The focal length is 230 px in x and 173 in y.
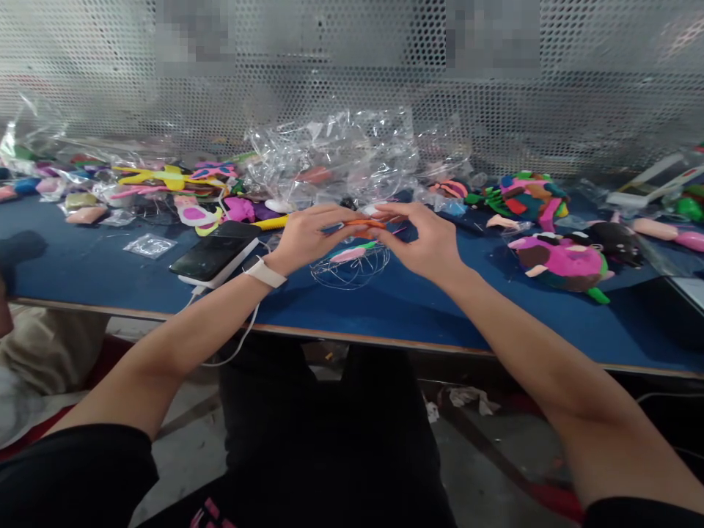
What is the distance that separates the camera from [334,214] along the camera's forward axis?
0.898ft

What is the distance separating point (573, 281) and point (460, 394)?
0.917 m

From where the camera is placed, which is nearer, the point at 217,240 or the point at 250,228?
the point at 217,240

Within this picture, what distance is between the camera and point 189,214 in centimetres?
42.5

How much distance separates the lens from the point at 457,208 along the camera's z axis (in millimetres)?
509

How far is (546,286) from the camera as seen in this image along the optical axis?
419mm

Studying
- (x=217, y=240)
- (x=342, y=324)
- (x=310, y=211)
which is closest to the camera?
(x=310, y=211)

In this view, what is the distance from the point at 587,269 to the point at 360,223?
381mm

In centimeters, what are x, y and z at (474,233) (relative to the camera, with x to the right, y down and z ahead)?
(23.7, -8.0, 48.4)

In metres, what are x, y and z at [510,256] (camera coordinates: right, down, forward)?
(0.292, -0.019, 0.464)

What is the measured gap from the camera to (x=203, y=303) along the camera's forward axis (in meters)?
0.269

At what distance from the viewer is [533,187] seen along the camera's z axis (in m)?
0.497

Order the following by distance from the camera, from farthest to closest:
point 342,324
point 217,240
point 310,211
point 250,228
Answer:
point 250,228 → point 217,240 → point 342,324 → point 310,211

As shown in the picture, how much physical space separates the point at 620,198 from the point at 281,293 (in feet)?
2.563

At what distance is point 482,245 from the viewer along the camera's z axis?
47.3 cm

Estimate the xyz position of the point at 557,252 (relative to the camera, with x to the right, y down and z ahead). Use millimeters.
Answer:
(326, -25, 409)

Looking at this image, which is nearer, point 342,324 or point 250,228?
point 342,324

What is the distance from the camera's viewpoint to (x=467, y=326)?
0.344 m

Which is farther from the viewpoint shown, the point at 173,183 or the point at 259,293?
the point at 173,183

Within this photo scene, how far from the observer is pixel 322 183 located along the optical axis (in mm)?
550

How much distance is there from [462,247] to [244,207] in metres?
0.454

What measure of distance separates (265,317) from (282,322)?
29 mm

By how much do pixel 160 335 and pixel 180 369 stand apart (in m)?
0.061
